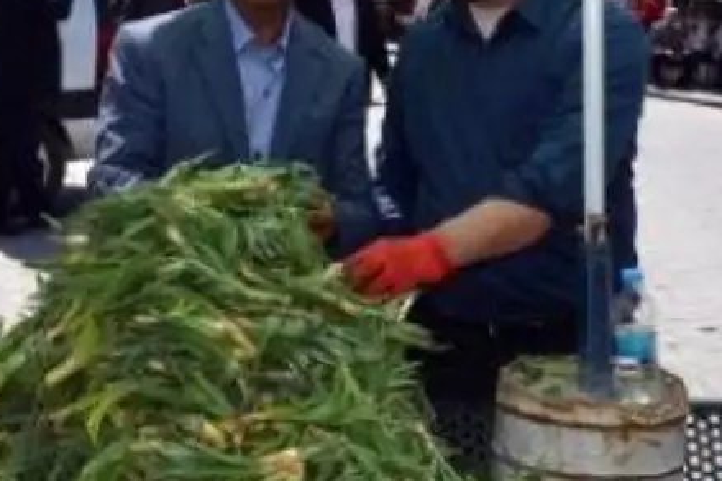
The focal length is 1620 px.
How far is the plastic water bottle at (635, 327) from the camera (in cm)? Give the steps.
Endpoints: (636, 267), (635, 402)
Real size ~ 22.0 cm
Size in pixels = sqrt((636 - 635)**2 + (402 - 267)**2) = 135 px
Depth = focal length * real size / size in pixels = 1620 * 22.0 / 135 = 264.0 cm
